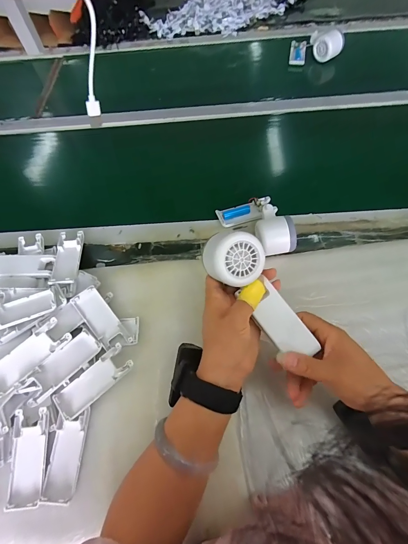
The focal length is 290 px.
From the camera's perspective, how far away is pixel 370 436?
32.6 cm

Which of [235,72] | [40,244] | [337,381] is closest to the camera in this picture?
[337,381]

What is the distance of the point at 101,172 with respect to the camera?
0.791m

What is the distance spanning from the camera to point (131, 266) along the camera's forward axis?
483 mm

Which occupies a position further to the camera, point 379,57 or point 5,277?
point 379,57

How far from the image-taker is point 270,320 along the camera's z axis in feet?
1.032

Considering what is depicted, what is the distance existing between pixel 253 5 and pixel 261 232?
2.786ft

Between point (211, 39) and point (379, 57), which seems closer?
point (211, 39)

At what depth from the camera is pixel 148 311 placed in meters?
0.428

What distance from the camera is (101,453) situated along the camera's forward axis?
1.159 ft

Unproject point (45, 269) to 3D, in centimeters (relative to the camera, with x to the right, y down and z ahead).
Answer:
(-26.0, -0.4, 47.3)

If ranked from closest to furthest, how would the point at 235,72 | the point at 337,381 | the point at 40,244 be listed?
1. the point at 337,381
2. the point at 40,244
3. the point at 235,72

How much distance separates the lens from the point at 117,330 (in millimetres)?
413

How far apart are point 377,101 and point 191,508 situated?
0.910 meters

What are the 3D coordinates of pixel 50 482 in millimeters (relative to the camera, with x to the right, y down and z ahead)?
(-182, 251, 341)

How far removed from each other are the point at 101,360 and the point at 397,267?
18.00 inches

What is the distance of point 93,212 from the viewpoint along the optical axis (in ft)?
2.648

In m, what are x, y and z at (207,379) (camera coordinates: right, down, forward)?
(0.004, 0.108, 0.290)

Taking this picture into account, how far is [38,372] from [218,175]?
674 mm

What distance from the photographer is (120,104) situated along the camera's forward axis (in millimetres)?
791

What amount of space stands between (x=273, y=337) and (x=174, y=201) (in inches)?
25.44

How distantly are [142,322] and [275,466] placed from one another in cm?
24.8

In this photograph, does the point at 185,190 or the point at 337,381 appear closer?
the point at 337,381
